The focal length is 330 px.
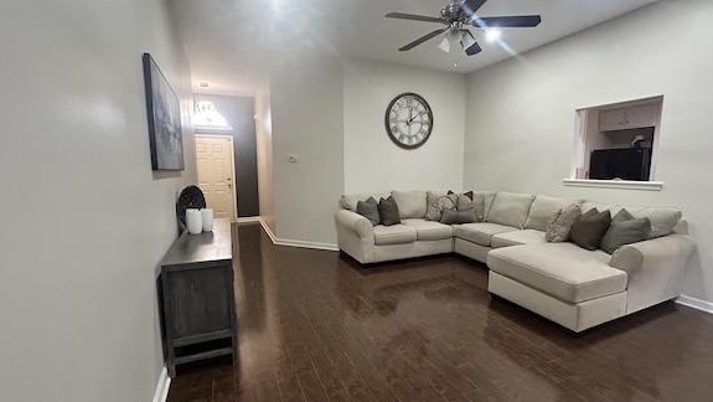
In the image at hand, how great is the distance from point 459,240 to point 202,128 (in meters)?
5.81

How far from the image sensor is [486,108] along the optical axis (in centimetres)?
531

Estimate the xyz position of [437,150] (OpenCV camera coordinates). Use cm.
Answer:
(139, -85, 560)

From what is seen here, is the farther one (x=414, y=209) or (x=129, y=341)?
(x=414, y=209)

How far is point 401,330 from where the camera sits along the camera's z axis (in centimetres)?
262

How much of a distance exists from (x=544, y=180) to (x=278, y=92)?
161 inches

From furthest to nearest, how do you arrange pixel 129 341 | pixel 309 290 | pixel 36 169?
pixel 309 290 → pixel 129 341 → pixel 36 169

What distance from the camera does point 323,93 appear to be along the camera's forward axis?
16.4 ft

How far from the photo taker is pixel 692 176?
296 cm

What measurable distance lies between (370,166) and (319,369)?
11.4 feet

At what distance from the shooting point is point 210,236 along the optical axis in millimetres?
2877

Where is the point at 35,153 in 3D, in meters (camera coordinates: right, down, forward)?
(-0.75, -0.11, 0.81)

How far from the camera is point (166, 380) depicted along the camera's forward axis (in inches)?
79.9

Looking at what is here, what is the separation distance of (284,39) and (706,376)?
15.9 ft

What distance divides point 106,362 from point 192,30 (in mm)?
3830

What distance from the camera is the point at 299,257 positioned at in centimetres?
472

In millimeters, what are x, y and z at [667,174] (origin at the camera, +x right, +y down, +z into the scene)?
(3070, -261, 3135)

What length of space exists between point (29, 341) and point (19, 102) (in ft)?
1.69

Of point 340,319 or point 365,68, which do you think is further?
point 365,68

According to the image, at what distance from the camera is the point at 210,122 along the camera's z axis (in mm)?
6736

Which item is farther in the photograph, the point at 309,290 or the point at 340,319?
the point at 309,290

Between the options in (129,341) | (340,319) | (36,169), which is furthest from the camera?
(340,319)

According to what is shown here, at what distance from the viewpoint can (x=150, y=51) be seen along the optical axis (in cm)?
220
